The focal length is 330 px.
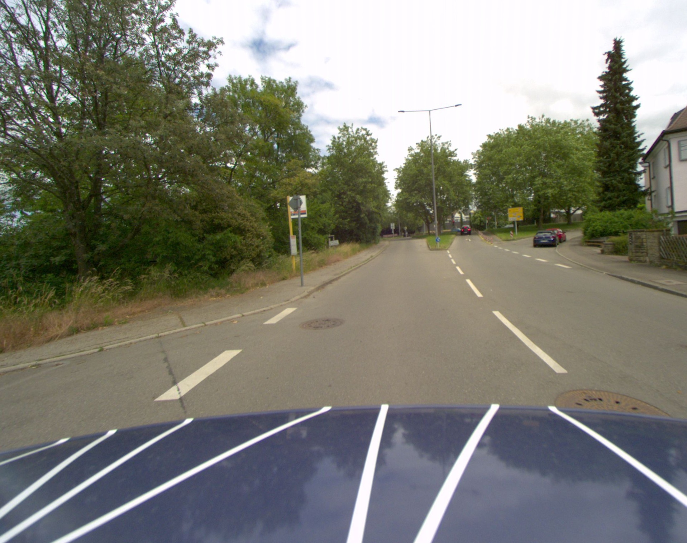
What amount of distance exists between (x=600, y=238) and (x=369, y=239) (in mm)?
25130

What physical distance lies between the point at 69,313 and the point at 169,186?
3874 millimetres

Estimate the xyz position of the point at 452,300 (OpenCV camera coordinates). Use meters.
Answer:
(2.77, 0.71, 7.98)

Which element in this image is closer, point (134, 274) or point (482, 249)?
point (134, 274)

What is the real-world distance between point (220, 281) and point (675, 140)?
91.0ft

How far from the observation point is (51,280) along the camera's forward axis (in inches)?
418

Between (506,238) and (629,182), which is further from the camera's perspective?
(506,238)

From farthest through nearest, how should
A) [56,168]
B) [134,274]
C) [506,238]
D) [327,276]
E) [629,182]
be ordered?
[506,238] → [629,182] → [327,276] → [134,274] → [56,168]

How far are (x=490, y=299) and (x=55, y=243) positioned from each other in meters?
11.4

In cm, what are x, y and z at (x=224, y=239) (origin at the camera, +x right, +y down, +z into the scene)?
(-382, -110, 1132)

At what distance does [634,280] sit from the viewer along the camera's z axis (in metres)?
8.82

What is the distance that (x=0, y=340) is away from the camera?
24.0 ft

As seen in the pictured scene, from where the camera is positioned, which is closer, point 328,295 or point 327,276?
point 328,295

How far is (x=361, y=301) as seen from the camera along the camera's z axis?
8.90 m

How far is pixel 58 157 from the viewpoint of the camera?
8562 millimetres

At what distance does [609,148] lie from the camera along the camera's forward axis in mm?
23536

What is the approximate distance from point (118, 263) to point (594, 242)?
90.3 ft

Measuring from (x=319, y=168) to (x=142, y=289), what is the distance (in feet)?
89.6

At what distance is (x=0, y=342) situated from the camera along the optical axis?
7.31m

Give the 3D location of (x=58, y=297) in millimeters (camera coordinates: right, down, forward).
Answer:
(-6953, 575, 9219)

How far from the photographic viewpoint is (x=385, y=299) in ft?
29.0

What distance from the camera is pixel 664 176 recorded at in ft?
67.1

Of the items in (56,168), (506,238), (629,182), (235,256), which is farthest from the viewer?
(506,238)
